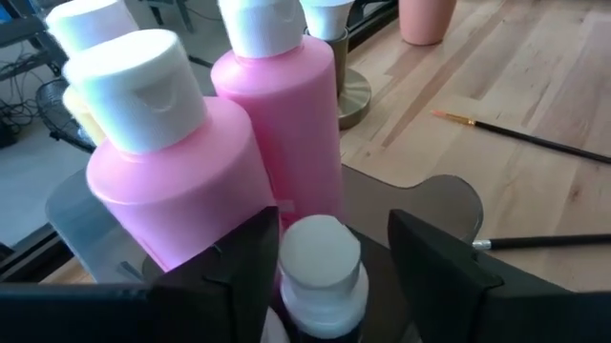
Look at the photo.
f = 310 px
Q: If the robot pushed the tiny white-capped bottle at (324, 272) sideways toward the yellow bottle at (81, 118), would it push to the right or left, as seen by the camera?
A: left
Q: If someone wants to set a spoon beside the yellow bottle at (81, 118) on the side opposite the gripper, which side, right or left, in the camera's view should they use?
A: left
